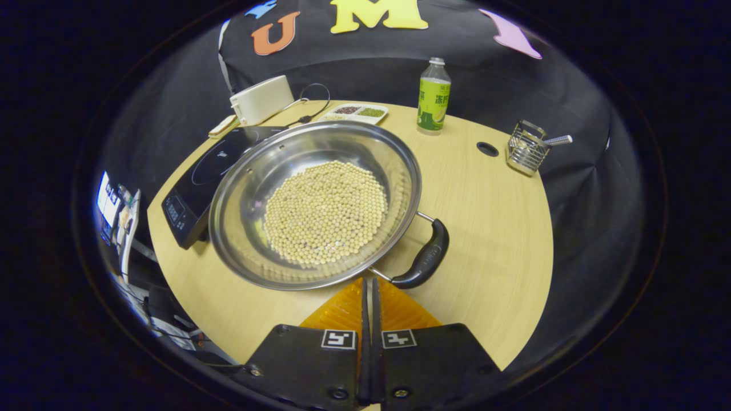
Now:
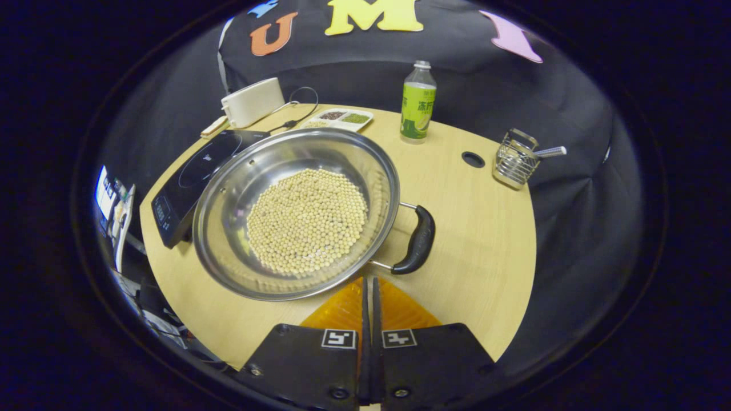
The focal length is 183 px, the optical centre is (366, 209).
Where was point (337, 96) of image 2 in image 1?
[348, 92]
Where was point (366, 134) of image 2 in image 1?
[384, 127]
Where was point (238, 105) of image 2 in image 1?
[248, 103]
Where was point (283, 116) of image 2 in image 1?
[295, 113]
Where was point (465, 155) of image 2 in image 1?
[479, 145]
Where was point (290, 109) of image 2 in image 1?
[301, 106]
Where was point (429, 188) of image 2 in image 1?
[448, 177]
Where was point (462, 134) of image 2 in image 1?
[473, 126]
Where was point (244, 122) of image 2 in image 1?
[255, 120]
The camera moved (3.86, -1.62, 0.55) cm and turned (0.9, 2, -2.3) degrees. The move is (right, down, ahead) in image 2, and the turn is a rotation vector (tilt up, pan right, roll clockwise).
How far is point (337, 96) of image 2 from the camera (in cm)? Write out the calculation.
Same point in image 1: (348, 92)
Lens distortion: too large to triangulate
Depth ≈ 58.1 cm
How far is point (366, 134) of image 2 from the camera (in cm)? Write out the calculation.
Same point in image 1: (384, 127)
Lens distortion: too large to triangulate
Depth ≈ 40.0 cm
